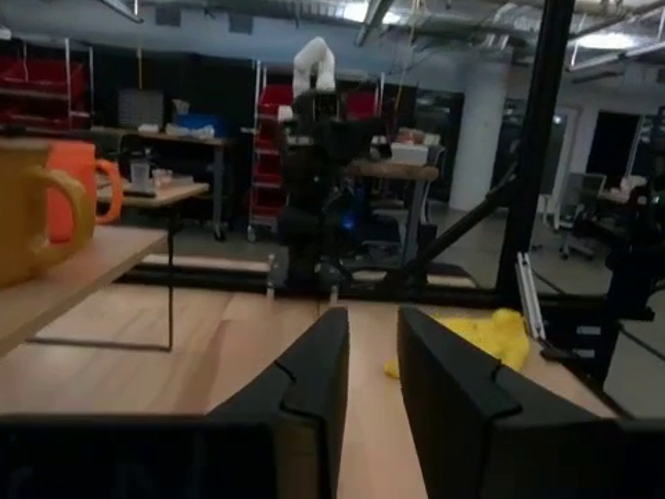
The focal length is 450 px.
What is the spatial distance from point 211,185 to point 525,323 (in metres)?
3.446

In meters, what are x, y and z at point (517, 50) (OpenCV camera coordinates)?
(1.953, -2.097, 4.693)

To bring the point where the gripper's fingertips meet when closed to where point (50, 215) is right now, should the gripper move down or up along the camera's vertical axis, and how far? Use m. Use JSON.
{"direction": "up", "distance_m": 0.048}

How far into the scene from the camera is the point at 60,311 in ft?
0.994

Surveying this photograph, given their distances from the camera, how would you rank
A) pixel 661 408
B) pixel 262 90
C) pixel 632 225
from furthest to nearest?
pixel 262 90 > pixel 661 408 > pixel 632 225

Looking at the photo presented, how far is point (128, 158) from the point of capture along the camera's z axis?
225.4cm

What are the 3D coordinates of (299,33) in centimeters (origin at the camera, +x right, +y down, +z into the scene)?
(-33.2, -220.8, 461.3)

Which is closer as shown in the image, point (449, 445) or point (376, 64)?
point (449, 445)

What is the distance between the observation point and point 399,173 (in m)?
2.398

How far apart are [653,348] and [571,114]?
3000 mm

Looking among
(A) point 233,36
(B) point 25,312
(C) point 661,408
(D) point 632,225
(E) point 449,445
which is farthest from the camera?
(A) point 233,36

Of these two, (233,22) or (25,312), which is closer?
(25,312)

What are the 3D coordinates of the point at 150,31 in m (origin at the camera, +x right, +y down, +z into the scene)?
(-1.779, -2.131, 4.404)

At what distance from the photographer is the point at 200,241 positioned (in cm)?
371.8

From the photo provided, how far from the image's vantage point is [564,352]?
2.096 ft

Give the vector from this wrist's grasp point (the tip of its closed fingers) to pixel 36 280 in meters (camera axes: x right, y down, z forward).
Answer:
(-0.230, 0.003, 0.223)

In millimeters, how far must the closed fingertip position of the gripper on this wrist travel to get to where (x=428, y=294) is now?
716

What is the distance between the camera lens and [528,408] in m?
0.059

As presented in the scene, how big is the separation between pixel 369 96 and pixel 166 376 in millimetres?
4353

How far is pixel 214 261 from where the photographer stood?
35.38 inches

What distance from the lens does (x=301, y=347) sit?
0.081 m

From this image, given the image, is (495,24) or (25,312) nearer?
(25,312)

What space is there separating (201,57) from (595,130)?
4201 millimetres

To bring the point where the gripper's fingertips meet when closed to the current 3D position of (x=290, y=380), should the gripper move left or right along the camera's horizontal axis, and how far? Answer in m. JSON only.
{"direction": "left", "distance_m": 0.018}

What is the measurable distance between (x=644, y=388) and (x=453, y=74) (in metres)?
3.550

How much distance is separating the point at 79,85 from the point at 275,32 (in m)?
1.910

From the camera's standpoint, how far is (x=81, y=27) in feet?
14.110
